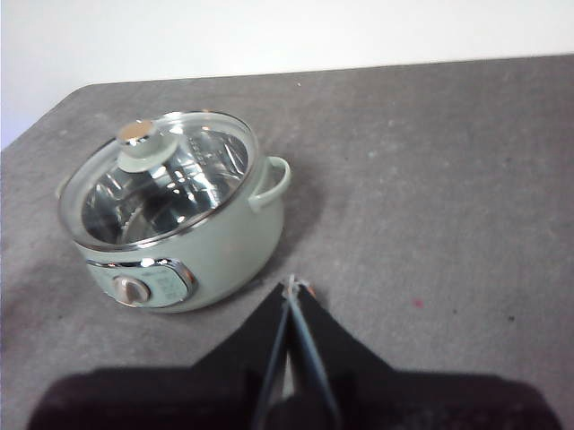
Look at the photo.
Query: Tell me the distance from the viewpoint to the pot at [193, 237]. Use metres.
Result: Around 0.392 m
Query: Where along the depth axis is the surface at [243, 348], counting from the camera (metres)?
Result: Around 0.086 m
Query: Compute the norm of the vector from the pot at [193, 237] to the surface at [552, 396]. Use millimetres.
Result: Around 351 mm
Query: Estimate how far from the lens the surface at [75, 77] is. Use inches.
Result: Around 41.3 in
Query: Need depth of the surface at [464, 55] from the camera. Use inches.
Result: Around 29.5 in
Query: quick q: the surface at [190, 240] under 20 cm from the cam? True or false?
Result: False
